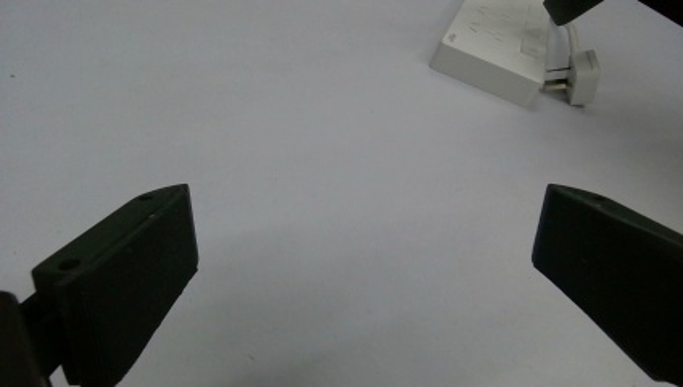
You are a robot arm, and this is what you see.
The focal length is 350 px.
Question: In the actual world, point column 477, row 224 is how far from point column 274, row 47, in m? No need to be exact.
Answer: 0.19 m

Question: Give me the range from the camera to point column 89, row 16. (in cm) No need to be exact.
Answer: 25 cm

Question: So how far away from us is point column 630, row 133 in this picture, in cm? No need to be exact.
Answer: 29 cm

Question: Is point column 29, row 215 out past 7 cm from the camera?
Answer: Yes

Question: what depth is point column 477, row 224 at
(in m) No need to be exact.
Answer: 0.20 m

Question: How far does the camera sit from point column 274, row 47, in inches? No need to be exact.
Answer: 10 in

